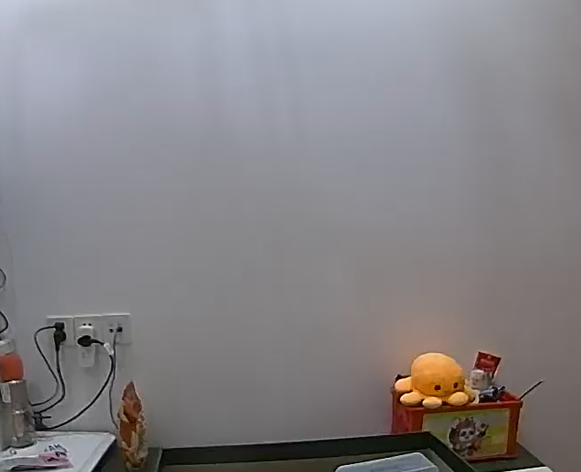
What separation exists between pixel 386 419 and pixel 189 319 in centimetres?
63.3

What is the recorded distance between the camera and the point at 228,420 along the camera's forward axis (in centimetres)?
145.2

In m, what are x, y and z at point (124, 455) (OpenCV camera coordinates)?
(-0.420, 0.559, 1.265)

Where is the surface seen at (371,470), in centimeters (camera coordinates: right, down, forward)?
(7.2, 19.1, 42.0)

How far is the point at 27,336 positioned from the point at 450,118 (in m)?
1.39

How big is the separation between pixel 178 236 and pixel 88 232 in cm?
25.6

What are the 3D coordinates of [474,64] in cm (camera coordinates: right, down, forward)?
(57.4, -54.0, 155.9)

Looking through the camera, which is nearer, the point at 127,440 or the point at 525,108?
the point at 127,440

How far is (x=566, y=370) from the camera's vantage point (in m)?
1.55

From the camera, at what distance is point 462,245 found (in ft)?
5.03

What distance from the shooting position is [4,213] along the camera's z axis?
143.1 cm

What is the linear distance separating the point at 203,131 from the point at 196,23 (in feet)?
1.10

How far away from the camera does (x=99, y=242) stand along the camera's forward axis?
145.1 cm

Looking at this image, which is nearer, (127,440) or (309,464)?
(309,464)

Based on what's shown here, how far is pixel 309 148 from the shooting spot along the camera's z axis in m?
1.51

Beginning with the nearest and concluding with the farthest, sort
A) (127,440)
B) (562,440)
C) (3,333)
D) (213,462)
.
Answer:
(213,462), (127,440), (3,333), (562,440)

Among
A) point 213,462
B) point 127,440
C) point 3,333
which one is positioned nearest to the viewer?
point 213,462

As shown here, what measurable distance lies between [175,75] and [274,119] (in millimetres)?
306

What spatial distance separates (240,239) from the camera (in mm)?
1481

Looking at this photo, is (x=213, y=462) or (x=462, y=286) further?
(x=462, y=286)

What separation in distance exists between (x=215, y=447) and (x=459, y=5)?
5.120 feet

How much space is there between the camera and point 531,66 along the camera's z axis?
62.07 inches

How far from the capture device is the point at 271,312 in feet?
4.85
